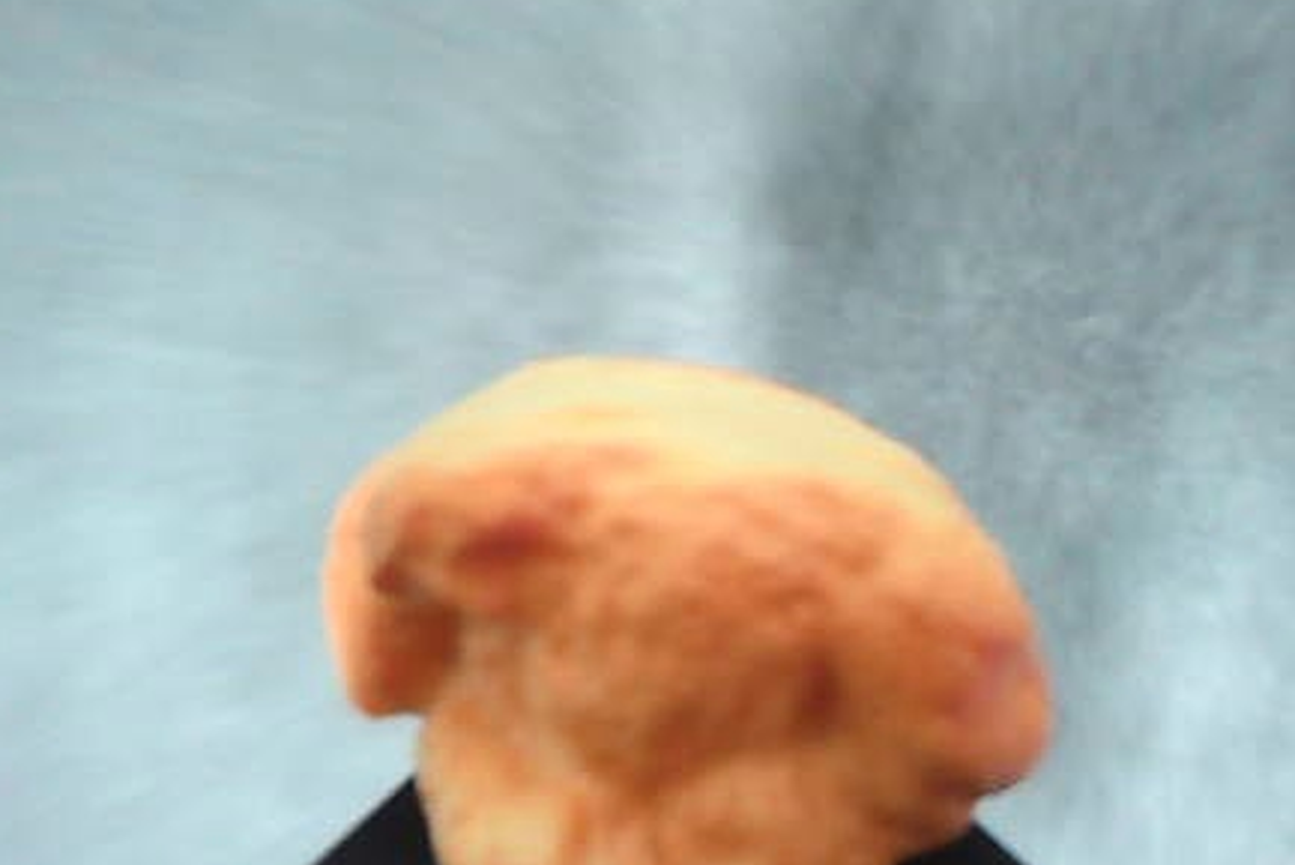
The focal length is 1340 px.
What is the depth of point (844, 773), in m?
0.082
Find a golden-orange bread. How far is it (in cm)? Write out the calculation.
Pixel: (680, 686)
Edge pixels: (436, 850), (1028, 608)
Size in pixels = sqrt((1028 - 436)^2 + (850 - 608)^2) = 640 px
Physical size ≈ 4.0 cm
Depth = focal length * physical size / size in pixels = 1340 * 4.0 / 640 = 8.4 cm
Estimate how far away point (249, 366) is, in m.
0.184
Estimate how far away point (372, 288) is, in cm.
17.9
